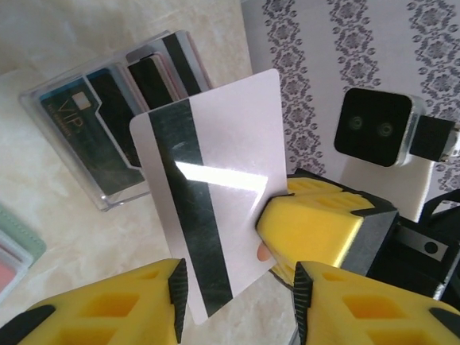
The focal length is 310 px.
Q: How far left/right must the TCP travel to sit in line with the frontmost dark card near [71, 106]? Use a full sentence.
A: To be in line with the frontmost dark card near [71, 106], the fingertips should slide 11.8 centimeters to the left.
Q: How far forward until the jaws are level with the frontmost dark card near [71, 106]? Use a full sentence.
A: To be level with the frontmost dark card near [71, 106], the gripper must still advance 14.1 centimeters.
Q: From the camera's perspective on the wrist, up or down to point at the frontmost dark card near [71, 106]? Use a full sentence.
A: To face the frontmost dark card near [71, 106] head-on, the arm should shift in its camera frame up.
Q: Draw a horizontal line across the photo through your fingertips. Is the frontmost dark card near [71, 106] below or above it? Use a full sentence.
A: In the photo, the frontmost dark card near [71, 106] is above the fingertips.
